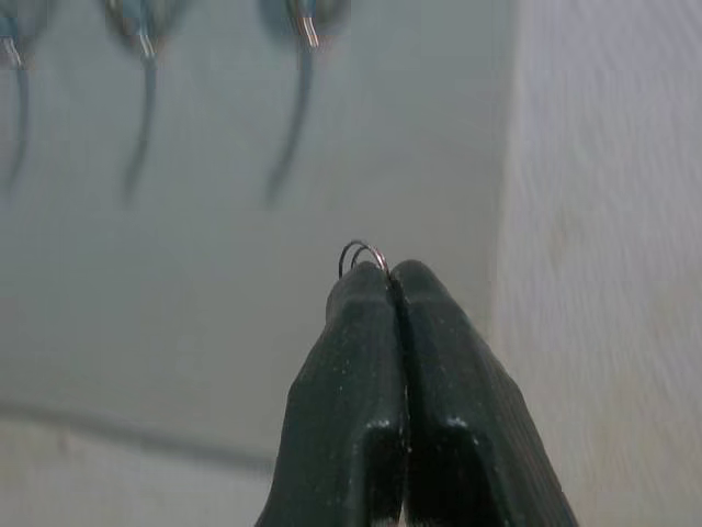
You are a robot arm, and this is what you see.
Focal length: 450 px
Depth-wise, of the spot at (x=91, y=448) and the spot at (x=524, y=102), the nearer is the spot at (x=524, y=102).
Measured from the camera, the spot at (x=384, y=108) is 13 cm away.
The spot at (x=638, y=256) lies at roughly 12 cm from the camera.
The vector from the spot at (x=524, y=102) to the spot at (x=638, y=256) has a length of 5 cm.
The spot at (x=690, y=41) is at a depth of 11 cm.
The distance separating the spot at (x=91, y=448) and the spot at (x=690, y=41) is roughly 24 cm.
